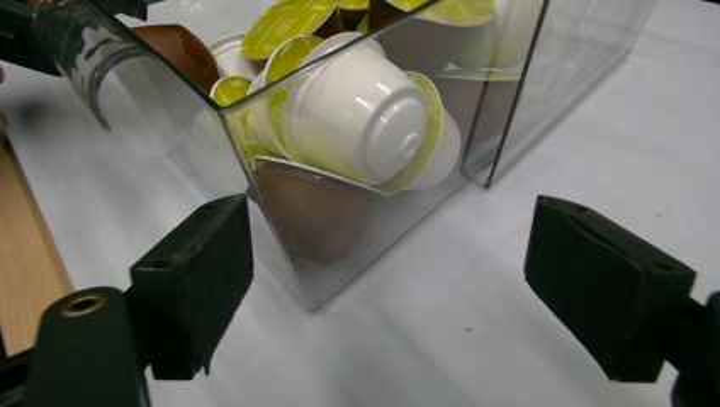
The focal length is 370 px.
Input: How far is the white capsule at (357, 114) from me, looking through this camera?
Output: That's 4.4 in.
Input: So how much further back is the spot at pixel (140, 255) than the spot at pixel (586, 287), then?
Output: The gap is 3.5 in.
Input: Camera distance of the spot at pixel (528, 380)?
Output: I'd say 5.0 in.
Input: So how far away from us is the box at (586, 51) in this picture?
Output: I'd estimate 7.5 in.
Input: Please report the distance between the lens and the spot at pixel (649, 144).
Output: The camera is 8.1 in from the spot at pixel (649, 144).
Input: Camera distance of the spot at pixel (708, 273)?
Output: 6.0 in from the camera.
